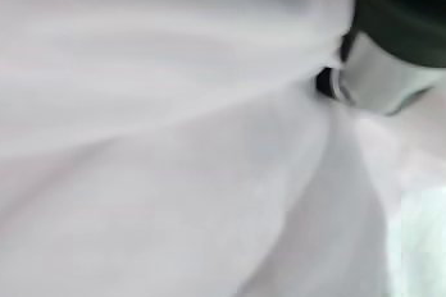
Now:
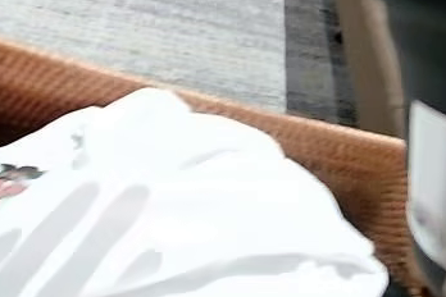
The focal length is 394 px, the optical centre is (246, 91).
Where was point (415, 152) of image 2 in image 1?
moved
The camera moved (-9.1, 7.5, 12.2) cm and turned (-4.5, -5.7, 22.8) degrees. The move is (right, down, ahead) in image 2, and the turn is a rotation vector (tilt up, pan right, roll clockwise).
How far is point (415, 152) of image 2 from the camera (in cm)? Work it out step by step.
In image 1: it moved, so can't triangulate
Estimated depth ≈ 9.0 cm
